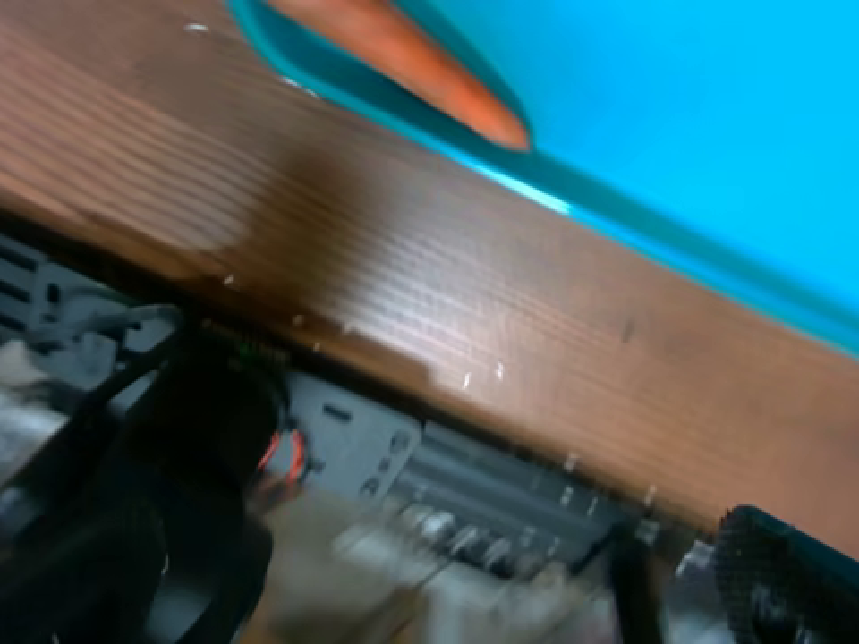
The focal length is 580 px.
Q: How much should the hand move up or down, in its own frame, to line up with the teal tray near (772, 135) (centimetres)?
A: Up by 3.8 centimetres
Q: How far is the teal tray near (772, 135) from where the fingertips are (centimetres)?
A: Approx. 22.2 centimetres
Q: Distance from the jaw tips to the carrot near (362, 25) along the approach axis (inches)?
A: Approx. 6.5 inches
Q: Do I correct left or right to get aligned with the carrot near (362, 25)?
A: Left
